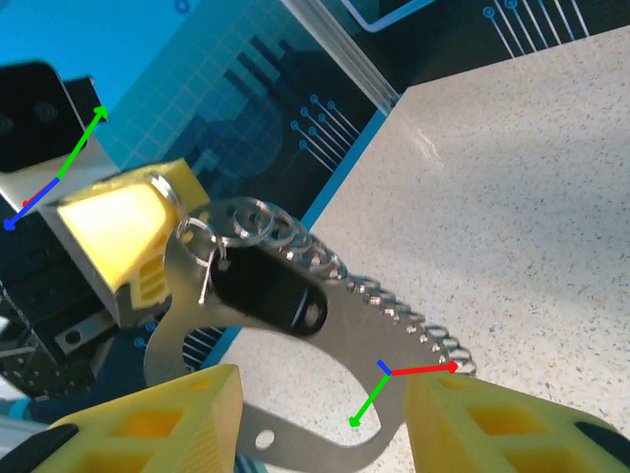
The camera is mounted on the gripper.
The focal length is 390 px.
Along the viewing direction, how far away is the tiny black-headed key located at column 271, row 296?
Approx. 12.7 centimetres.
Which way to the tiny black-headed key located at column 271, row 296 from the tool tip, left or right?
Left.
